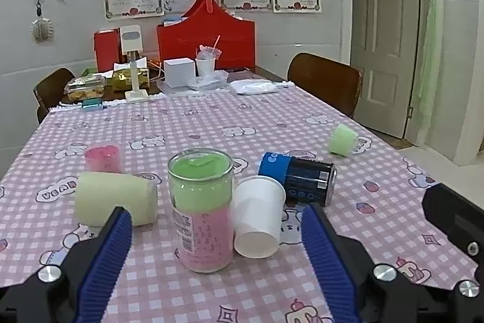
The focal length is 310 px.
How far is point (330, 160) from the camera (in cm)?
57.9
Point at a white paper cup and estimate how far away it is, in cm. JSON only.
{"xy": [257, 216], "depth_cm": 35.3}
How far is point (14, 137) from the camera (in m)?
1.410
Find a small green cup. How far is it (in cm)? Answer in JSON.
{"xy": [343, 140], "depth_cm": 56.5}
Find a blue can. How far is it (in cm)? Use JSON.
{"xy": [297, 174], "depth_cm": 43.6}
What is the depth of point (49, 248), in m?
0.366
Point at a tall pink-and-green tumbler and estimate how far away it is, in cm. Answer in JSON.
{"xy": [202, 210], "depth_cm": 30.4}
